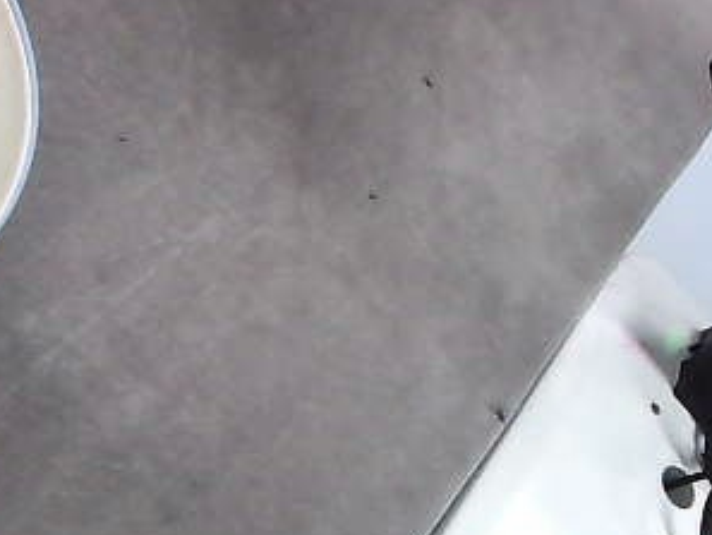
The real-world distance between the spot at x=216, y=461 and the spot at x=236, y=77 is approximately 16.4 cm.
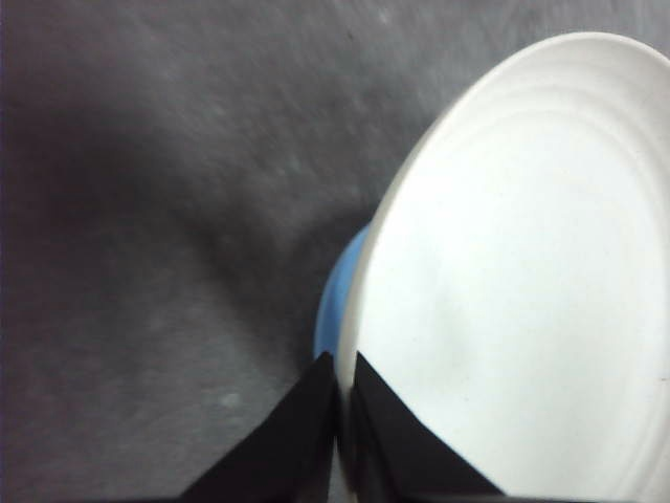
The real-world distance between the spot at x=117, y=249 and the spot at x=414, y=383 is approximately 18.5 cm.
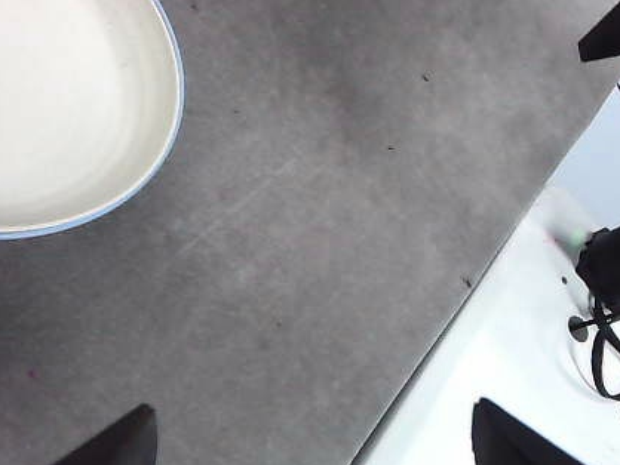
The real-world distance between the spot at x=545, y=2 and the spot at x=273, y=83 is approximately 34.7 cm.
